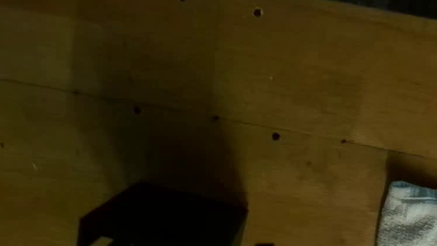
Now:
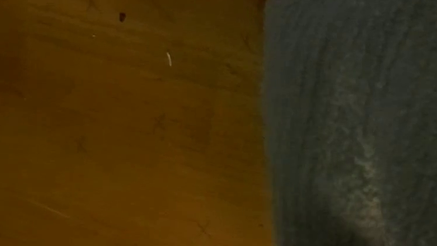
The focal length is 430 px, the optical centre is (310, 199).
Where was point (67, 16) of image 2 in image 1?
out of view
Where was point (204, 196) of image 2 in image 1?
[71, 241]
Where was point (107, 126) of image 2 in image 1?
[3, 207]
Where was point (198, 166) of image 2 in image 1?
[64, 224]
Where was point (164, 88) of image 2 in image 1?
[34, 182]
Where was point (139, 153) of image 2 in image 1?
[26, 220]
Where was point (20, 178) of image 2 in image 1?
out of view
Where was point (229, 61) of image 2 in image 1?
[70, 164]
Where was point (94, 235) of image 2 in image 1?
out of view
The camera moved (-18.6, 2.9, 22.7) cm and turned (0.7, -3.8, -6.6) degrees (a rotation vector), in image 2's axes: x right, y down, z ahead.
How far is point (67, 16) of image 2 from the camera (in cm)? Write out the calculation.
Match in image 1: out of view, so can't triangulate
Estimated depth ≈ 29.9 cm
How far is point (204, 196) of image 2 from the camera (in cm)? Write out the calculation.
Match in image 1: (71, 241)
Lens distortion: small
Without the rotation = (71, 241) rotated by (-0.7, 3.8, 6.6) degrees = (103, 220)
Parallax in x = 103 − 204 = -101 px
Pixels from centre = 103 − 310 = -207 px
Depth = (focal length × move right − pixels from centre × move ahead) / parallax = (430 × (-18.6) − (-207) × 22.7) / (-101) = (-7998 − (-4698.9)) / (-101) = -3299.1 / (-101) = 32.7 cm
